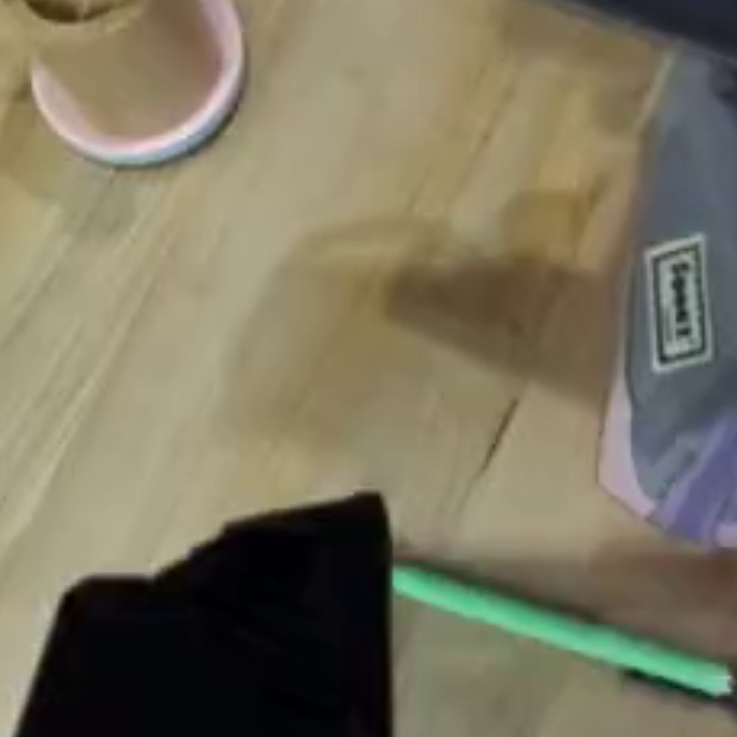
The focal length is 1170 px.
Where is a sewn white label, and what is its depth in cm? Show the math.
Pixel: (674, 259)
Endpoints: (675, 240), (683, 369)
Size in pixels = √((683 − 675)² + (369 − 240)²) = 129 px
Actual size ≈ 4.0 cm
Distance from the camera = focal length × actual size ÷ size in pixels = 1170 × 4.0 ÷ 129 = 36.3 cm
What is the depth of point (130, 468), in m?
0.41
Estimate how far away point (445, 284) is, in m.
0.41
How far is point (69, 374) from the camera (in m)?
0.42
